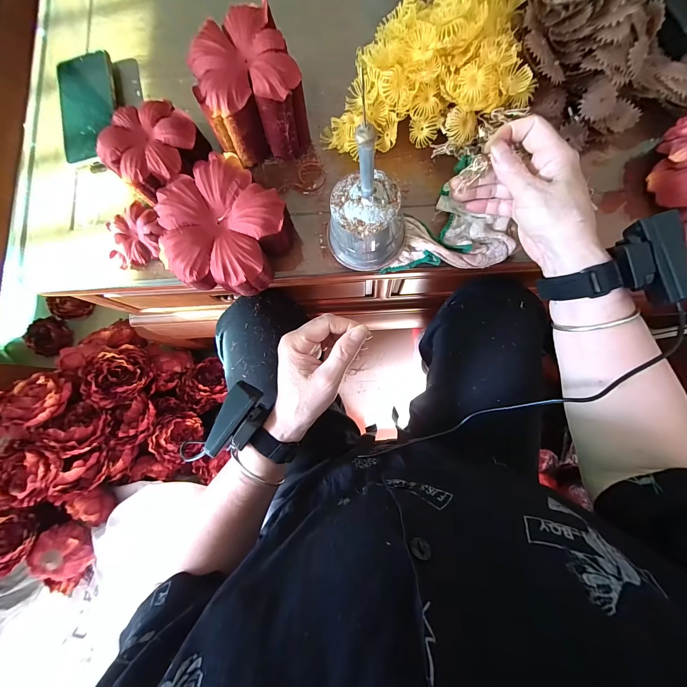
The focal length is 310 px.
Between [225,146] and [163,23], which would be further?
[163,23]

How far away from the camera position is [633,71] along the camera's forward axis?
318 millimetres

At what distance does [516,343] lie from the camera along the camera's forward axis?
1.213 feet

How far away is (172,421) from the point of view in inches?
26.88

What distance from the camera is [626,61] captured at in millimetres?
315

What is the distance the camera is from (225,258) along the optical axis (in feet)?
1.01

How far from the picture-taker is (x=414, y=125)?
34.1cm

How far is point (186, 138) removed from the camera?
1.112ft

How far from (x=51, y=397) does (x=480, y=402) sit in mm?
723

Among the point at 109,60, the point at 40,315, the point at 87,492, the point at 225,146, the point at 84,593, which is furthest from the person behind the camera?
the point at 40,315

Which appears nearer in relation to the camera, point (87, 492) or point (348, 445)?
point (348, 445)

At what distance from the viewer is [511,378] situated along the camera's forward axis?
1.215 ft

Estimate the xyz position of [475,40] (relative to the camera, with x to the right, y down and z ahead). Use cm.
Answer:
(12.7, -29.3, 29.5)

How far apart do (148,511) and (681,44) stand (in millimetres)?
1124

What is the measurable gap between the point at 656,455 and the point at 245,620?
1.063 feet

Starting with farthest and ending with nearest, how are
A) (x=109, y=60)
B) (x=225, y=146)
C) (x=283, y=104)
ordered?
(x=109, y=60) > (x=225, y=146) > (x=283, y=104)

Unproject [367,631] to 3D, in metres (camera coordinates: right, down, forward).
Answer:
(0.012, 0.143, 0.152)

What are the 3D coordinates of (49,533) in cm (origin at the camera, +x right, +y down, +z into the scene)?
(-60.2, 39.0, 62.5)

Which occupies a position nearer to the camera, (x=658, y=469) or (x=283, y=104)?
(x=658, y=469)

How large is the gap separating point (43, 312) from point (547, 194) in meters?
1.23

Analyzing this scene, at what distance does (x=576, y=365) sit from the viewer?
280 mm

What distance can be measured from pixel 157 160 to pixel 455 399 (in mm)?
452

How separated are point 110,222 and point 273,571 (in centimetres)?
42.7
